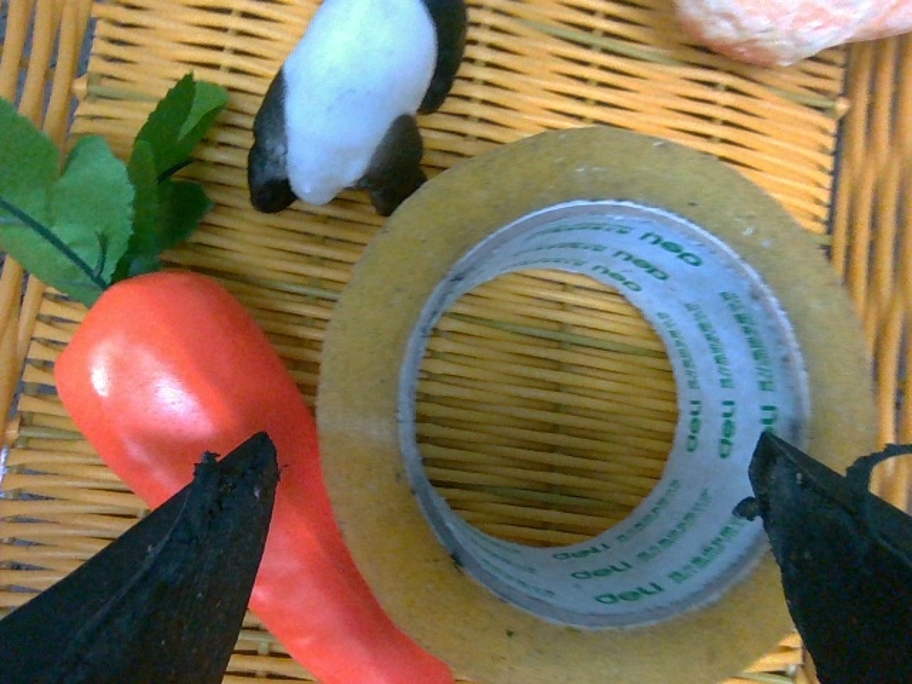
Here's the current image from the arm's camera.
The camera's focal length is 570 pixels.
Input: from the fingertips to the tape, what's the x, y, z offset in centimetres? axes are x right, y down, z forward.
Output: (3.1, 2.9, 0.7)
